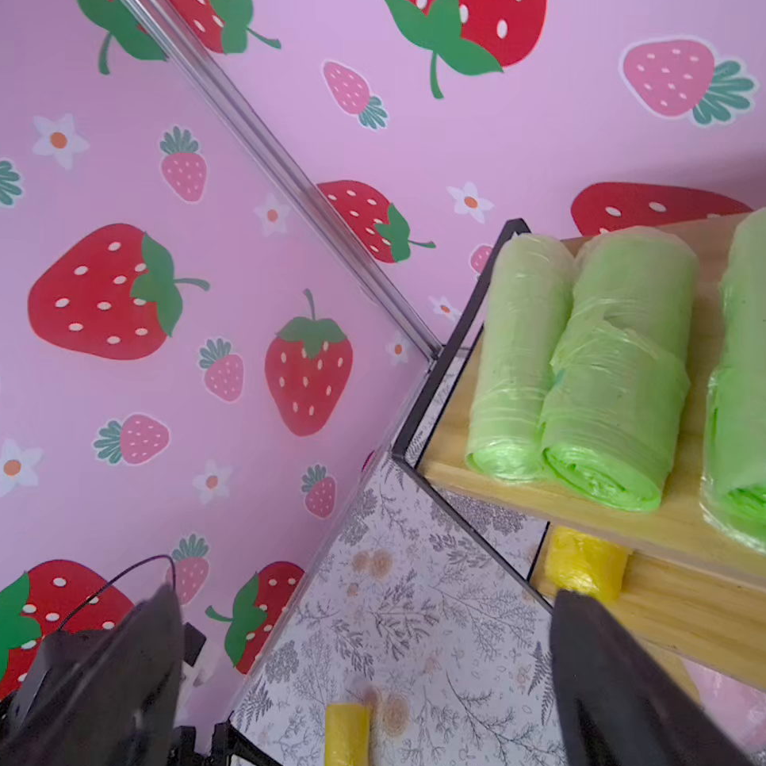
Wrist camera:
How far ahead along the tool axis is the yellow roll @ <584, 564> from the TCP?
about 20.9 cm
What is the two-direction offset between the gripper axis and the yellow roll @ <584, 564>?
right: 15.8 cm; down: 22.3 cm
